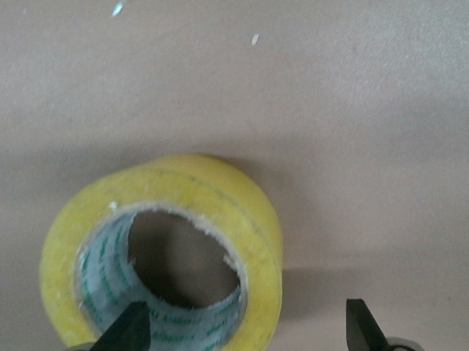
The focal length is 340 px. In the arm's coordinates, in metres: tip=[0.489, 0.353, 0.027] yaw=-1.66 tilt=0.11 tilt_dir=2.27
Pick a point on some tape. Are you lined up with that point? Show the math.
Tape: at (203, 347)
Spot straight below the gripper: (248, 306)
Gap right in the picture ≈ -0.020 m
Gap up in the picture ≈ -0.013 m
Picture right, in the arm's axes = (cos(yaw), sin(yaw)) = (cos(-1.66), sin(-1.66)) = (-0.089, -0.996)
Picture up, in the arm's axes = (-sin(yaw), cos(yaw)) = (0.996, -0.089)
Move = gap right × picture right + gap up × picture up = -0.020 × (-0.089, -0.996) + (-0.013) × (0.996, -0.089) = (-0.011, 0.021) m
Target = tip + move = (0.489, 0.353) + (-0.011, 0.021) = (0.478, 0.374) m
Length of the move = √((-0.011)² + 0.021²) = 0.024 m
Lined up (within 0.02 m)? 0.024 ≥ 0.02, so no
